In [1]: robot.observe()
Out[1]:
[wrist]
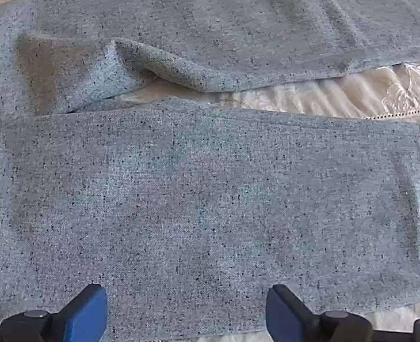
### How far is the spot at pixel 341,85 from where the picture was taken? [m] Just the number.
0.426

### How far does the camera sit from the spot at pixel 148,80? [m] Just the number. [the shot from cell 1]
0.409

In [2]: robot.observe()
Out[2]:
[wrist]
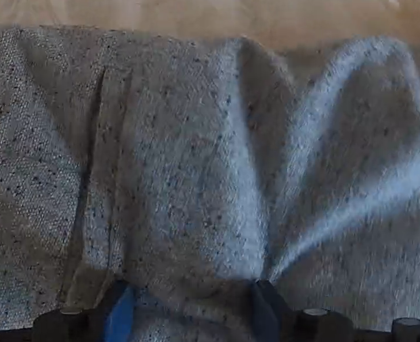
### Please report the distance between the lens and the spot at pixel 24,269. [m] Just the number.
0.133

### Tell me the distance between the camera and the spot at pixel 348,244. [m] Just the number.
0.134

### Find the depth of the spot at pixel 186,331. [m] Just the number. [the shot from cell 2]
0.130

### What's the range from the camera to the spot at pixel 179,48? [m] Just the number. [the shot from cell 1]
0.440

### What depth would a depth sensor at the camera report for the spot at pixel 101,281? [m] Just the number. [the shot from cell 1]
0.319

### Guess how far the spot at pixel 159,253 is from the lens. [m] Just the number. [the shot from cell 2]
0.130

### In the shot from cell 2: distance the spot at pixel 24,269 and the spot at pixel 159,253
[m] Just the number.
0.048

